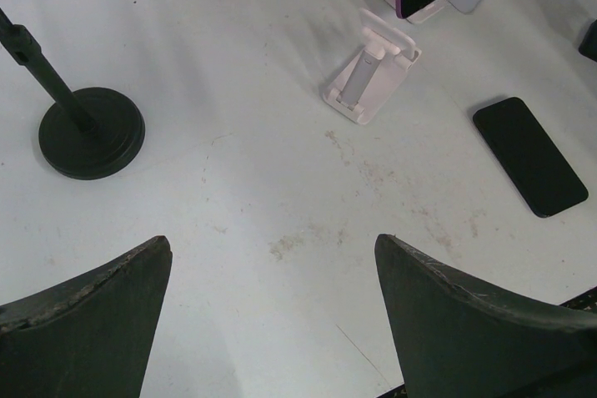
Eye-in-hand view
Operator: How long does the black phone near [551, 187] measure from end to end? Report lengths in cm. Tell me briefly.
Robot: I'd say 14.6 centimeters.
Operator: If I'm looking through this camera, how far away is the white folding stand near [357, 93]? Report lengths in cm. Tell me briefly.
Robot: Somewhere near 40.2 centimeters.
